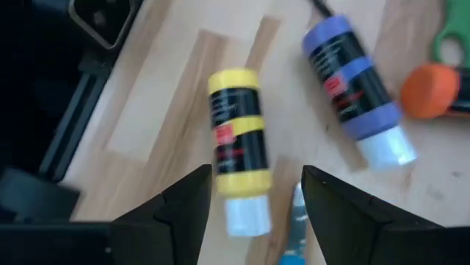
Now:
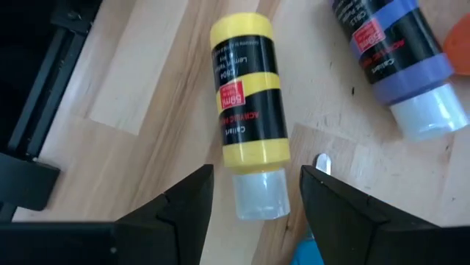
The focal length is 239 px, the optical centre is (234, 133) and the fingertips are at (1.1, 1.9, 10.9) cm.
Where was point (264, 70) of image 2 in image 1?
[250, 114]
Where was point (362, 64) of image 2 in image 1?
[332, 107]
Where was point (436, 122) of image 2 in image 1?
[393, 156]
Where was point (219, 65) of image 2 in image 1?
[214, 110]
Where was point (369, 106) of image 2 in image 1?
[339, 141]
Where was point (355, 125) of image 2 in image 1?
[329, 157]
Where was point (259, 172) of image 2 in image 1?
[246, 197]
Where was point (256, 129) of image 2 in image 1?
[243, 161]
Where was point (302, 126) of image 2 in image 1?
[285, 157]
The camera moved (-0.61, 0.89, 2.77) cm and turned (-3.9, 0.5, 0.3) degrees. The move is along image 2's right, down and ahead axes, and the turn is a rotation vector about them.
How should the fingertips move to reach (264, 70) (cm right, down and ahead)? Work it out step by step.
In image 1: (250, 114)
Lens distortion: small
Without the rotation = (250, 114) rotated by (3.9, -0.5, -0.3) degrees = (248, 97)
Shift in y = 97 - 70 = 27 px
Pixels from centre = 97 - 133 = -36 px
Depth = (focal length × move down - pixels from centre × move ahead) / shift = (239 × 0.89 - (-36) × 2.77) / 27 = (212.71 - (-99.72)) / 27 = 312.43 / 27 = 11.6 cm
Right of the camera = (x - centre x) × depth / focal length = (264 - 234) × 11.6 / 239 = 1.5 cm
Down from the camera = (y - centre y) × depth / focal length = (70 - 133) × 11.6 / 239 = -3.1 cm
Offset = (right, down, depth) - fingertips = (1.5, -3.1, 11.6) - (1.1, 1.9, 10.9) = (0.4, -5.0, 0.7) cm
Between the fingers? no
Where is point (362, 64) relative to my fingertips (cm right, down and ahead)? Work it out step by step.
In image 1: (332, 107)
Lens distortion: small
Without the rotation = (332, 107) rotated by (3.9, -0.5, -0.3) degrees = (330, 90)
Shift in x = 330 - 362 = -32 px
Pixels from centre = 330 - 234 = 96 px
Depth = (focal length × move right - pixels from centre × move ahead) / shift = (239 × (-0.61) - 96 × 2.77) / (-32) = (-145.79 - 265.92) / (-32) = -411.71 / (-32) = 12.9 cm
Right of the camera = (x - centre x) × depth / focal length = (362 - 234) × 12.9 / 239 = 6.9 cm
Down from the camera = (y - centre y) × depth / focal length = (64 - 133) × 12.9 / 239 = -3.7 cm
Offset = (right, down, depth) - fingertips = (6.9, -3.7, 12.9) - (1.1, 1.9, 10.9) = (5.8, -5.6, 2.0) cm
Between the fingers? no
